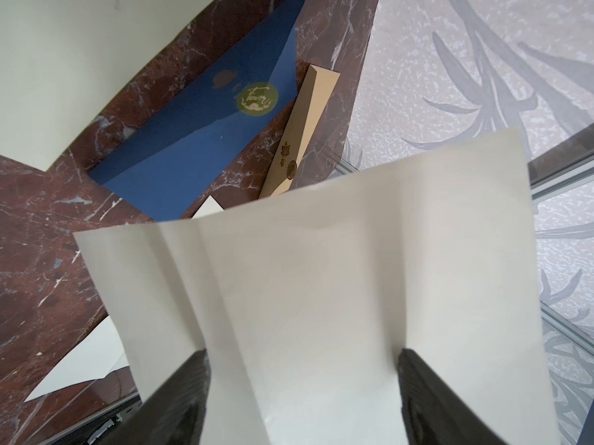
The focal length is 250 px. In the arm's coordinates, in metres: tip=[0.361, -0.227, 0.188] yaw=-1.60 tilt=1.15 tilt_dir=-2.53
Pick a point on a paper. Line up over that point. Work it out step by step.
Paper: at (43, 59)
Going straight down, the gripper lands at: (21, 118)
Error right in the picture ≈ 0.028 m
Error up in the picture ≈ 0.012 m
Picture right, in the arm's axes = (cos(yaw), sin(yaw)) = (cos(-1.60), sin(-1.60)) = (-0.029, -1.000)
Picture up, in the arm's axes = (-sin(yaw), cos(yaw)) = (1.000, -0.029)
Move = error right × picture right + error up × picture up = 0.028 × (-0.029, -1.000) + 0.012 × (1.000, -0.029) = (0.011, -0.028) m
Target = tip + move = (0.361, -0.227) + (0.011, -0.028) = (0.372, -0.255) m
Length of the move = √(0.011² + (-0.028)²) = 0.030 m
Lined up already (within 0.02 m)? 0.030 ≥ 0.02, so no
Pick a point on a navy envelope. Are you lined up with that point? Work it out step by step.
Navy envelope: at (154, 183)
Going straight down, the gripper lands at: (21, 118)
Error right in the picture ≈ 0.014 m
Error up in the picture ≈ -0.095 m
Picture right, in the arm's axes = (cos(yaw), sin(yaw)) = (cos(-1.60), sin(-1.60)) = (-0.029, -1.000)
Picture up, in the arm's axes = (-sin(yaw), cos(yaw)) = (1.000, -0.029)
Move = error right × picture right + error up × picture up = 0.014 × (-0.029, -1.000) + (-0.095) × (1.000, -0.029) = (-0.095, -0.011) m
Target = tip + move = (0.361, -0.227) + (-0.095, -0.011) = (0.266, -0.238) m
Length of the move = √((-0.095)² + (-0.011)²) = 0.096 m
Lined up (within 0.02 m)? 0.096 ≥ 0.02, so no
